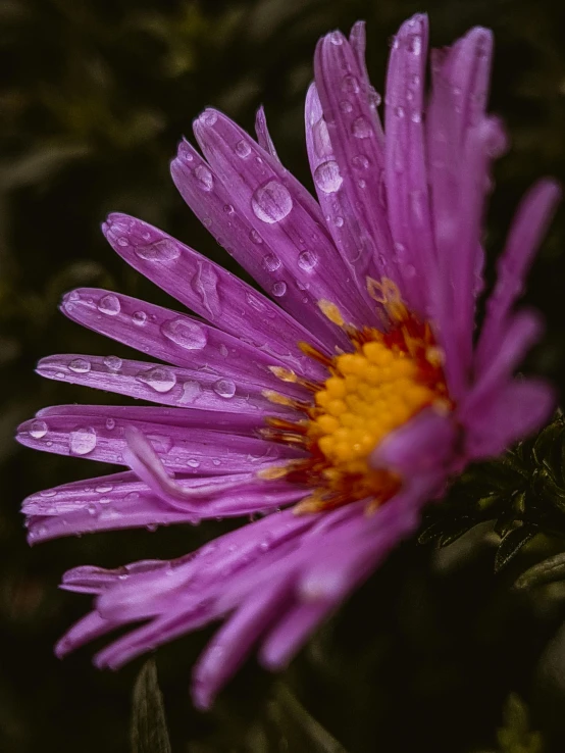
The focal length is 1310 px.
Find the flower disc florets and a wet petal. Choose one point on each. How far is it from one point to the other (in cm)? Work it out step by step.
Flower disc florets: pixel (361, 405), depth ~ 6.5 cm
Wet petal: pixel (161, 383), depth ~ 6.7 cm
Difference across the image ~ 1.0 cm
Depth difference = 6.7 - 6.5 = 0.2 cm
Distance = sqrt(difference across the image**2 + depth difference**2) = sqrt(1.0**2 + 0.2**2) = 1.0 cm
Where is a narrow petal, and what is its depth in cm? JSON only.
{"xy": [409, 167], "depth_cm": 6.0}
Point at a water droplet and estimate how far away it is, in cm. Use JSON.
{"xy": [185, 334], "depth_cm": 6.8}
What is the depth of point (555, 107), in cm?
8.8
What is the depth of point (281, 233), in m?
0.067
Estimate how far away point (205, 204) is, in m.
0.067
